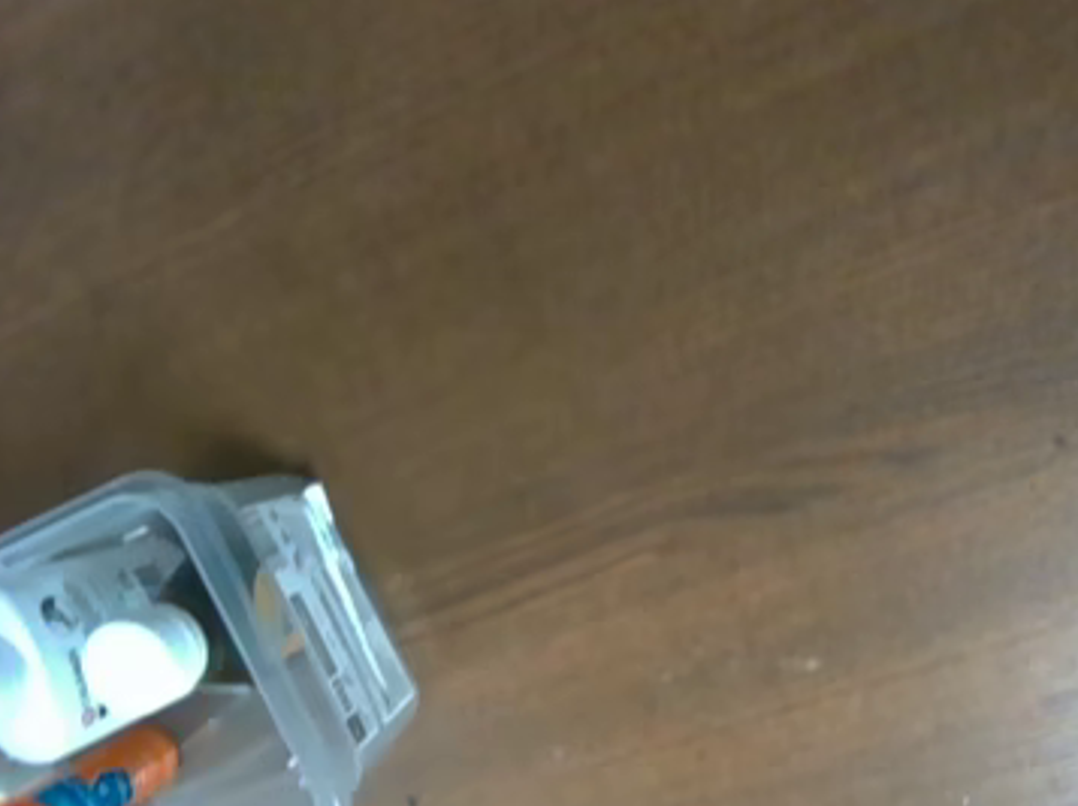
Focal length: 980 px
Was the camera aimed too far right to have the white bottle seen at 70,656 centred?
[A] no
[B] yes
=> [B] yes
After a pan to centre the white bottle seen at 70,656 that goes twice as far as needed, on which side of centre does the white bottle seen at 70,656 end up, right or left?
[A] left
[B] right
=> [B] right
